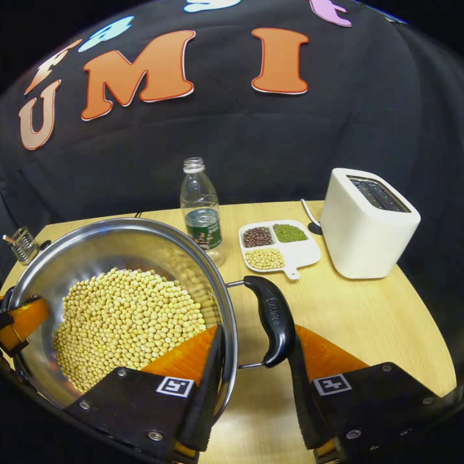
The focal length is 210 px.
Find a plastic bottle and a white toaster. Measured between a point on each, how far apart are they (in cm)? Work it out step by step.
Plastic bottle: at (199, 195), depth ≈ 27.5 cm
White toaster: at (370, 220), depth ≈ 25.4 cm
Difference in the image plane ≈ 24.2 cm
Depth difference = 27.5 - 25.4 = 2.1 cm
Straight-line distance = √(difference in the image plane² + depth difference²) = √(24.2² + 2.1²) = 24.3 cm
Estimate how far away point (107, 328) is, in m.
0.149
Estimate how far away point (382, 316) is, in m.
0.261
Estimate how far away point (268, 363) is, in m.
0.099
